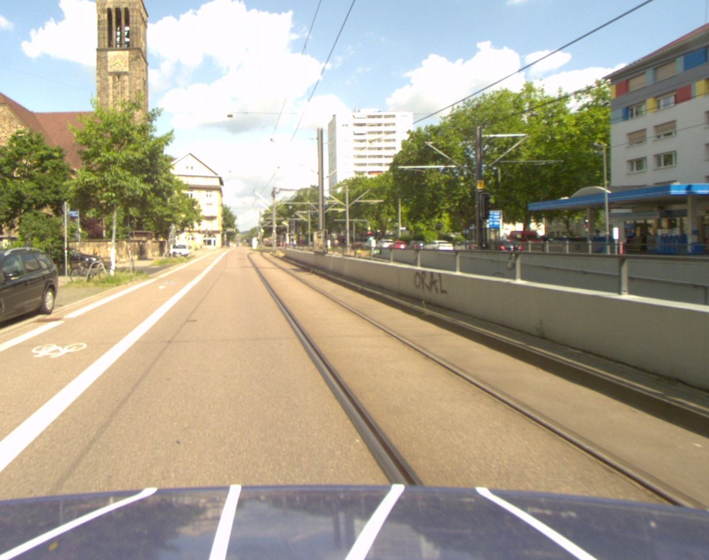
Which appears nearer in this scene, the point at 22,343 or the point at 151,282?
the point at 22,343

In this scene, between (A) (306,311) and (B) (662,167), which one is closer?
(A) (306,311)

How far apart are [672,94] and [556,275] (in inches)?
1680

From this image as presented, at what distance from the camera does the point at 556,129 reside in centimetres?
6910

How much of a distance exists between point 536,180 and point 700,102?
18.7m

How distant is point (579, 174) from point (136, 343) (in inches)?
2567

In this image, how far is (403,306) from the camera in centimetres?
1149

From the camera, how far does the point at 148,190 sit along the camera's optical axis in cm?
1800

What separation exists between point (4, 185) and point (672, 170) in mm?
61484

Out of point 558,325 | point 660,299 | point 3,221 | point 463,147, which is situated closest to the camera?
point 558,325

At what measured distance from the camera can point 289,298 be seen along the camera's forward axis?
549 inches

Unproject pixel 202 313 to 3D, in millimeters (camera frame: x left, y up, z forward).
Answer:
(3712, -815, 11087)

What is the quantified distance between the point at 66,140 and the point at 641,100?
218 feet

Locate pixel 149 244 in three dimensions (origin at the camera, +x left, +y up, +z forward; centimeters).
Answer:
(1971, 328, 4253)

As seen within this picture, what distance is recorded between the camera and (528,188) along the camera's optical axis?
67993mm

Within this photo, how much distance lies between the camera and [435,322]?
954 centimetres

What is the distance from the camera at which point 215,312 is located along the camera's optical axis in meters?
11.1

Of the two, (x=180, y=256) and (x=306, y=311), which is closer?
(x=306, y=311)

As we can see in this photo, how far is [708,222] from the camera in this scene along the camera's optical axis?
5071 centimetres

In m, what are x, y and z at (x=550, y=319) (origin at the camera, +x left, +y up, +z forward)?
(-2.38, -0.48, 7.14)

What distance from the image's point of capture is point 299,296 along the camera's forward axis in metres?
14.1

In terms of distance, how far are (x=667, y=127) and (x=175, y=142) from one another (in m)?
50.9

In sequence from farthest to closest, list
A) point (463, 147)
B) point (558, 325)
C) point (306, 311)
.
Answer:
point (463, 147)
point (306, 311)
point (558, 325)
